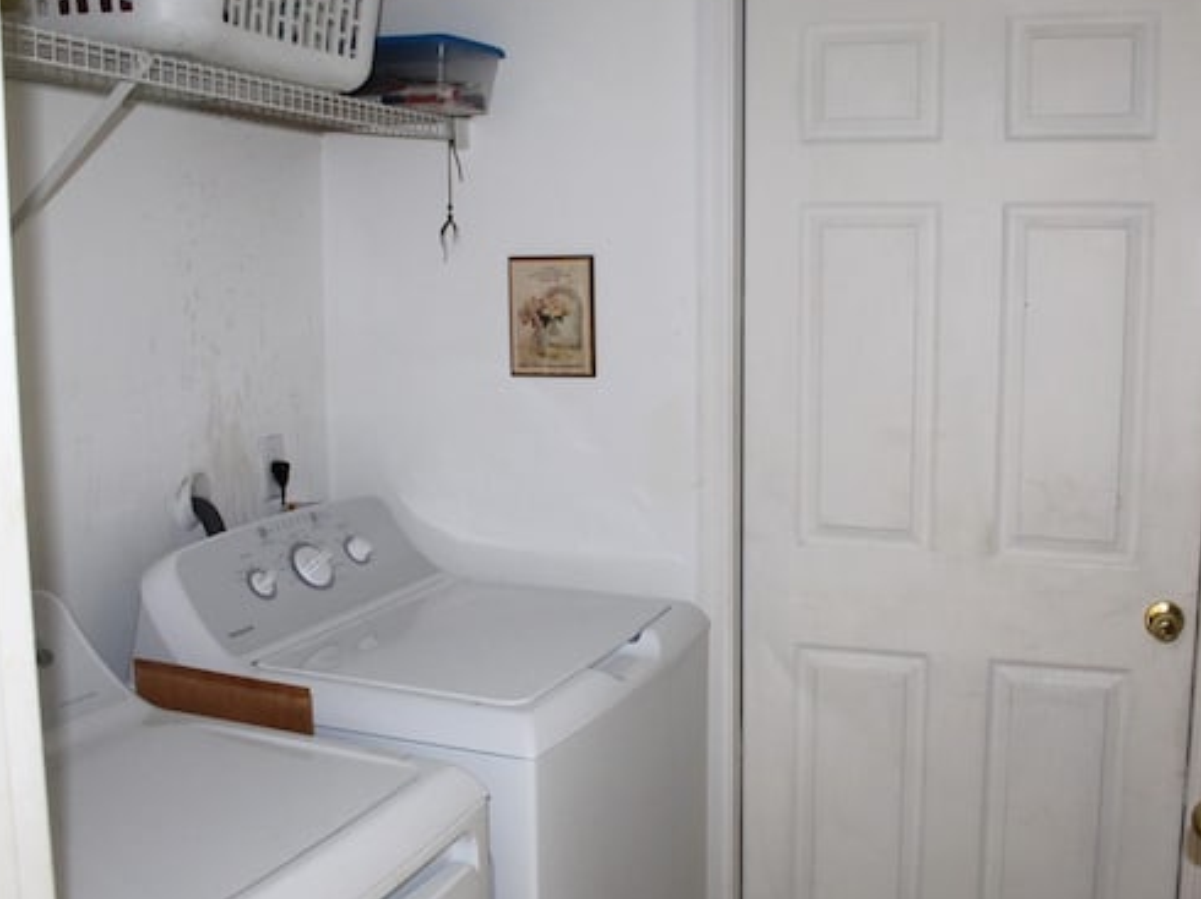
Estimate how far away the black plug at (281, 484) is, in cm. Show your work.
Edges: (278, 458), (280, 510)
Physical size ≈ 9.5 cm
Size in the image = sqrt((280 - 278)^2 + (510 - 458)^2) = 52 px
Focal length ≈ 1200 px
Depth = focal length * physical size / size in the image = 1200 * 9.5 / 52 = 219.2 cm
